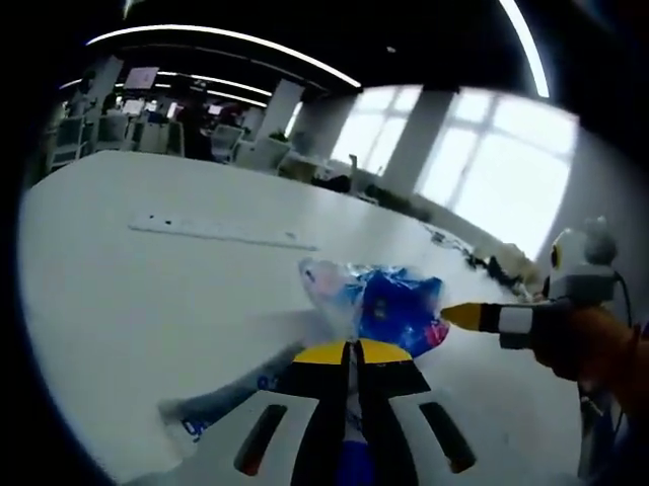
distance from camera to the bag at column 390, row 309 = 16 cm
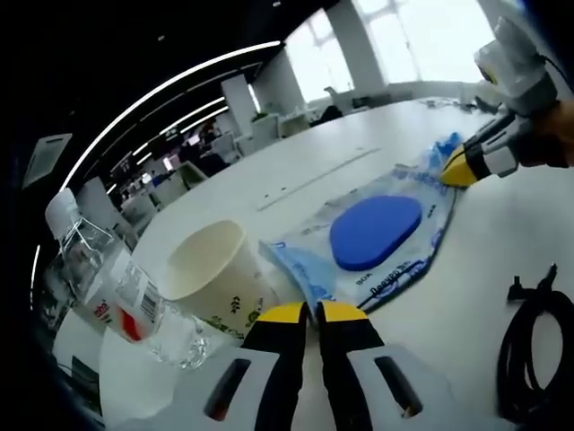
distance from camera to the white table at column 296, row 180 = 36 cm
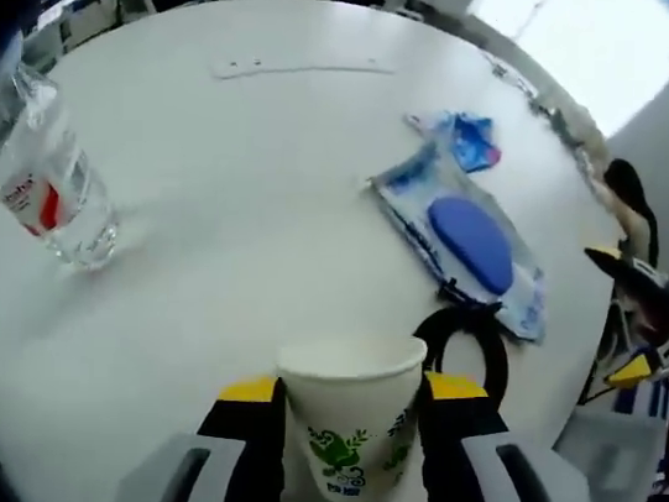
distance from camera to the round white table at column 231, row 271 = 16 cm
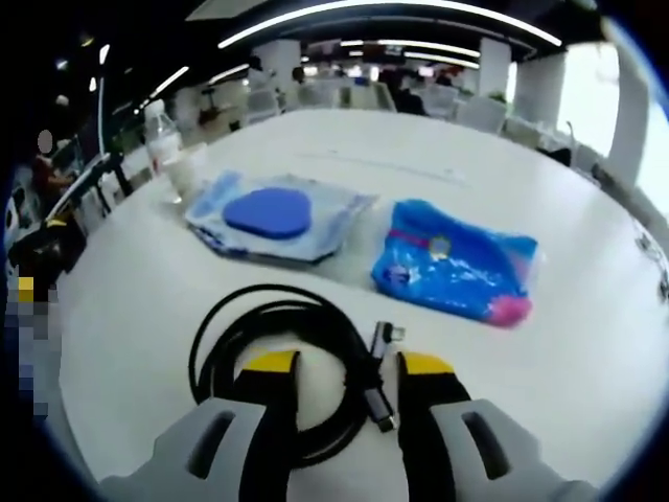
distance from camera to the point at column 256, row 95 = 213 cm
